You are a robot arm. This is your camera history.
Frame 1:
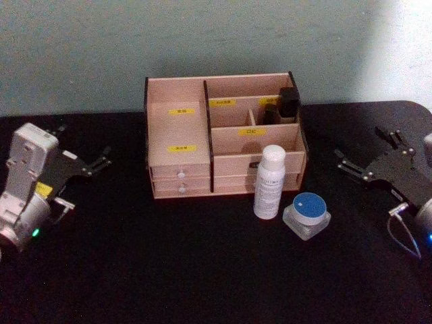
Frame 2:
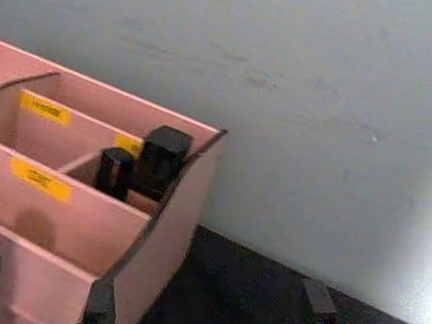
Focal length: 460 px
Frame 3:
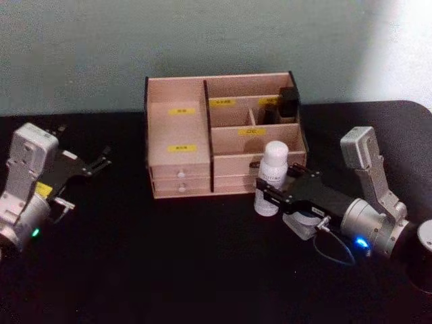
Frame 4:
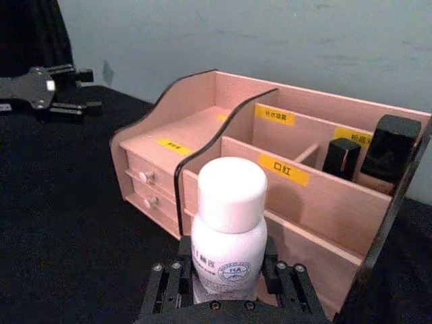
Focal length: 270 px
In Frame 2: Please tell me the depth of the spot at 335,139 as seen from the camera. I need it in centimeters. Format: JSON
{"answer_cm": 44.1}
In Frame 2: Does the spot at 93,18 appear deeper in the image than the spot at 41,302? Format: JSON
{"answer": true}
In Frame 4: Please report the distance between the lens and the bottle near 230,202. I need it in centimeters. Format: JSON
{"answer_cm": 11.7}
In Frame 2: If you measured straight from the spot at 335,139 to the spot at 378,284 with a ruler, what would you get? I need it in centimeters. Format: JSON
{"answer_cm": 15.5}
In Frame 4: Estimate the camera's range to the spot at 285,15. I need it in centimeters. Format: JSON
{"answer_cm": 37.9}
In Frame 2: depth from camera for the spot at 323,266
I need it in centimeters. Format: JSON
{"answer_cm": 48.6}
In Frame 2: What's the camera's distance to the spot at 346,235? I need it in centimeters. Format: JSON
{"answer_cm": 46.7}
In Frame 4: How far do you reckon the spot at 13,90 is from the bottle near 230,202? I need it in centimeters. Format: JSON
{"answer_cm": 34.1}
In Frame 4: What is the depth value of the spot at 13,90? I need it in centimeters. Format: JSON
{"answer_cm": 32.1}
